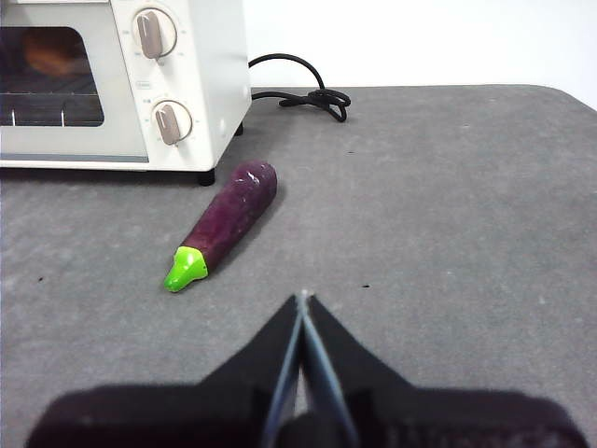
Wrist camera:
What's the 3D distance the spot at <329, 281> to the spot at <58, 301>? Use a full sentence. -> The segment joining the spot at <329, 281> and the spot at <58, 301> has a length of 19.6 centimetres.
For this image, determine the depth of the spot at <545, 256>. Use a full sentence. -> Looking through the camera, the spot at <545, 256> is about 34.1 centimetres away.
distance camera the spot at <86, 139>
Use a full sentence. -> The spot at <86, 139> is at a depth of 40.7 centimetres.
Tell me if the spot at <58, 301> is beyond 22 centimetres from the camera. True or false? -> True
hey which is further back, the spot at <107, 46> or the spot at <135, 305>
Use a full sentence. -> Of the spot at <107, 46> and the spot at <135, 305>, the one farther from the camera is the spot at <107, 46>.
